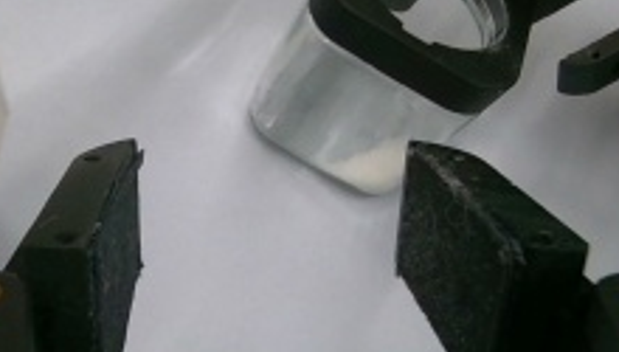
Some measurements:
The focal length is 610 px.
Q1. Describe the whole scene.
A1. A clear jar with a thick black collar around its top sits on a plain white surface, with a little pale material at the bottom. Two dark gripper jaws reach in from the left and right in the foreground. Part of another black object shows at the right edge.

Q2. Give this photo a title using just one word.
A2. Jar

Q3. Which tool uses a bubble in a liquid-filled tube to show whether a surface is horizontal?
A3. A spirit level

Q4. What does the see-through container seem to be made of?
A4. It seems to be made of clear glass or plastic.

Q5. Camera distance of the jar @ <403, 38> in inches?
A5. about 8 in

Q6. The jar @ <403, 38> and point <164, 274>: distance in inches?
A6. about 4 in

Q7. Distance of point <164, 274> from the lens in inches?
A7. about 8 in

